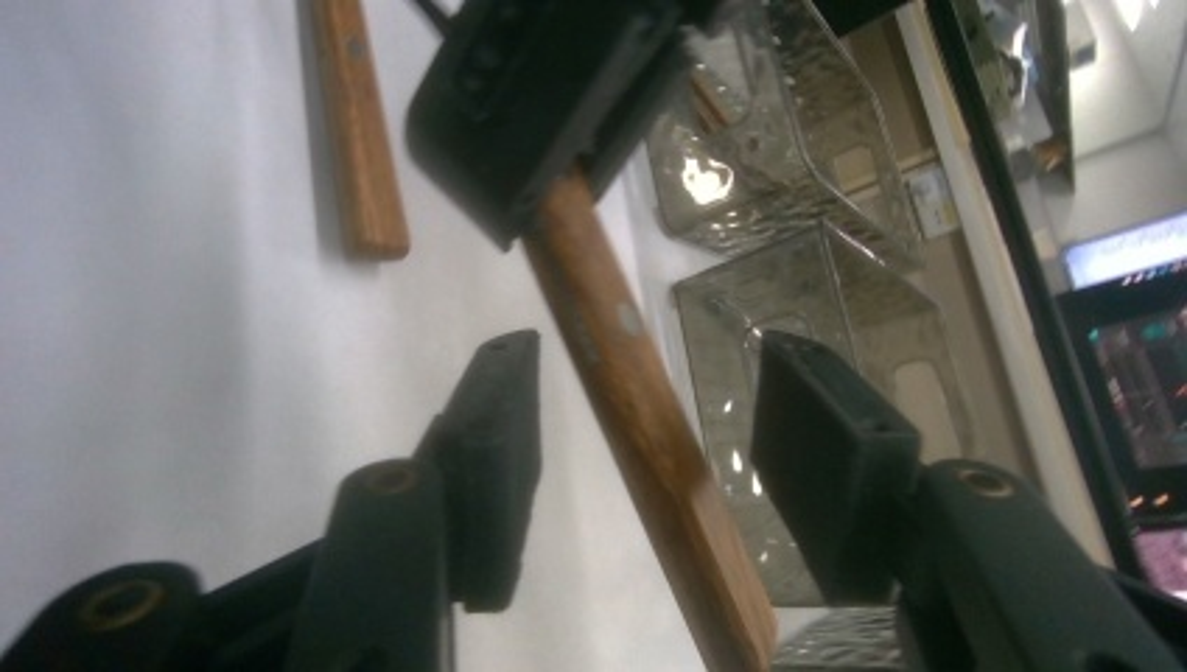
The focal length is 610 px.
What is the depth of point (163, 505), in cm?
11.5
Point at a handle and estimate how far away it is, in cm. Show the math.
Location: (631, 421)
Edge pixels: (611, 445), (681, 414)
Apparent size = sqrt((681 - 611)**2 + (445 - 414)**2) = 77 px
True size ~ 1.2 cm
Depth = focal length * true size / apparent size = 610 * 1.2 / 77 = 9.5 cm
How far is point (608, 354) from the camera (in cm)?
9.3
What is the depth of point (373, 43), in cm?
18.9
